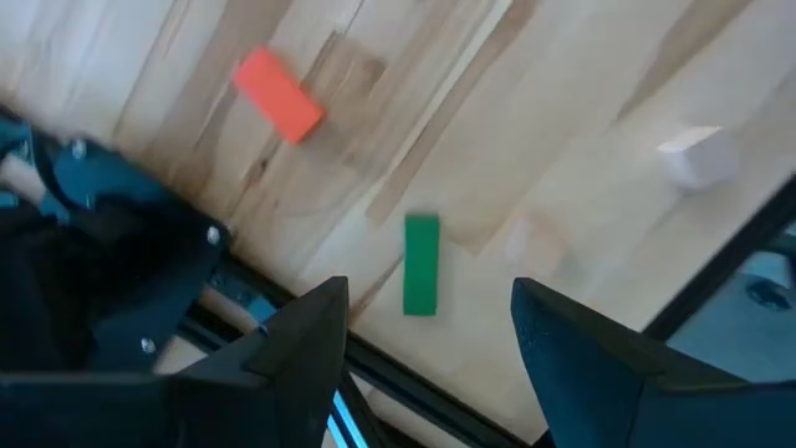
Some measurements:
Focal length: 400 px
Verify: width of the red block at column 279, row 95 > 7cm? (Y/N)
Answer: N
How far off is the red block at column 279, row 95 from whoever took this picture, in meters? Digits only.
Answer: 0.265
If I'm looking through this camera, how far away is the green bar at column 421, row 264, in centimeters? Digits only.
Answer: 29.8
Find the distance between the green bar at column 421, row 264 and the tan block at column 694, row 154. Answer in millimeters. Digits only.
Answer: 192
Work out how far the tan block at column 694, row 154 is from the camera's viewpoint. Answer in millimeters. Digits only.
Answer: 254
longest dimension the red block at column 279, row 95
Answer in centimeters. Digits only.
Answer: 6.5
